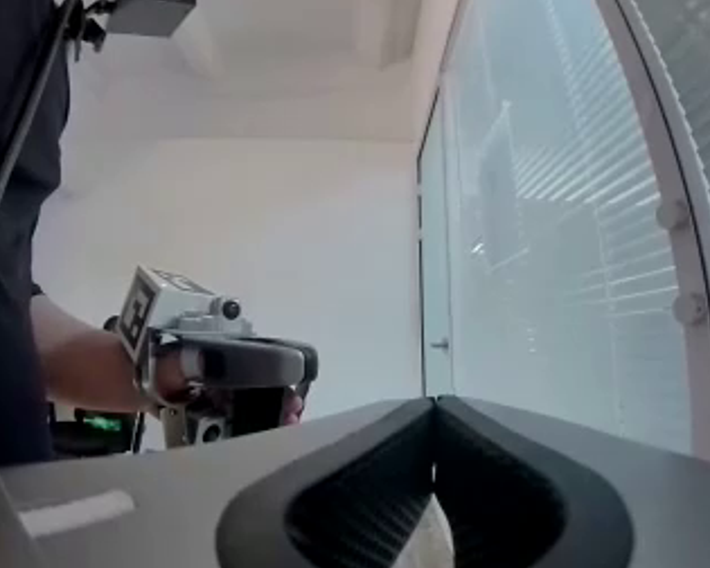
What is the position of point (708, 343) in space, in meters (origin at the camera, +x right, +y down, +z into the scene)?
(0.312, 0.070, 0.207)

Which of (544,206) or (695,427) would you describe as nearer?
(695,427)

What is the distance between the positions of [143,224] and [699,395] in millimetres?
2953

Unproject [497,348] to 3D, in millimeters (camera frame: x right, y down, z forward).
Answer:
(357, 174, 826)

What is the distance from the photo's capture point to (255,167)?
237.5 cm

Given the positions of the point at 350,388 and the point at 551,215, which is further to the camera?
the point at 350,388

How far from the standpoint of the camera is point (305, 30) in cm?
220.3

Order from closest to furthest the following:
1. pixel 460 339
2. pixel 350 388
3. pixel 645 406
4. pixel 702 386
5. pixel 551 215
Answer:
pixel 702 386 < pixel 645 406 < pixel 551 215 < pixel 460 339 < pixel 350 388

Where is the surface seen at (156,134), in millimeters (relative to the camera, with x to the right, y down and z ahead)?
(-1653, -1132, 2524)

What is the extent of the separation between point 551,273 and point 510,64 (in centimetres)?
52.4

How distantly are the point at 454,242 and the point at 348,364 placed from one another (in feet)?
3.88

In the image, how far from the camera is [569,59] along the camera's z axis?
0.41m

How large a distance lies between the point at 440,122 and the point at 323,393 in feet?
5.50

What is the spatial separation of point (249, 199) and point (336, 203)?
24.45 inches

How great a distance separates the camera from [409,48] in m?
2.35

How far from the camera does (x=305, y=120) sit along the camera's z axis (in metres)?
2.40

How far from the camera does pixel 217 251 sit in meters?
2.32

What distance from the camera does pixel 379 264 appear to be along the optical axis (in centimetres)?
217.5

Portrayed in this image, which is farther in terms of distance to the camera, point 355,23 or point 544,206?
point 355,23

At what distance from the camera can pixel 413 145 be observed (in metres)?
2.27

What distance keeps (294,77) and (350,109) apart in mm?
583

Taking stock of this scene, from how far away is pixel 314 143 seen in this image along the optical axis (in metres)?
2.36

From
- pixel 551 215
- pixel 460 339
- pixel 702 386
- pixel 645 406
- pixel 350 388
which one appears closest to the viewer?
pixel 702 386
